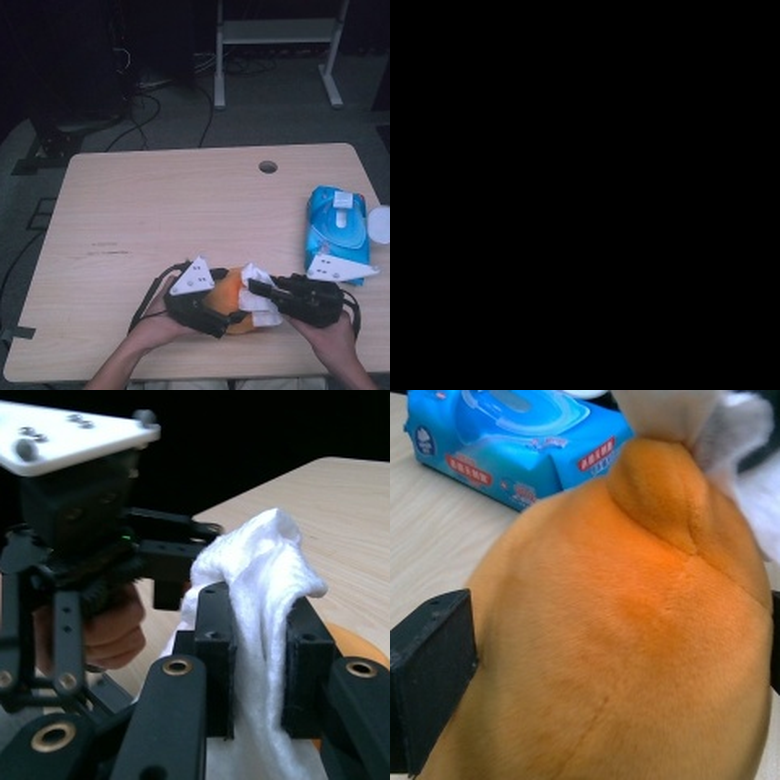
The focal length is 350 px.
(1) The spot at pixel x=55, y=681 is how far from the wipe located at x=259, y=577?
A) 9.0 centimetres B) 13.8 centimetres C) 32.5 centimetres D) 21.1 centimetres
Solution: A
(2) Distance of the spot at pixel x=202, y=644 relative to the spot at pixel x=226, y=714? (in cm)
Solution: 1.7 centimetres.
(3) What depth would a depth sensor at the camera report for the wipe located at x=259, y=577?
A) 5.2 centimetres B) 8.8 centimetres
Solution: B
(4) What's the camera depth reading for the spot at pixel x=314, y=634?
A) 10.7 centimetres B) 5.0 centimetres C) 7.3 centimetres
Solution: C
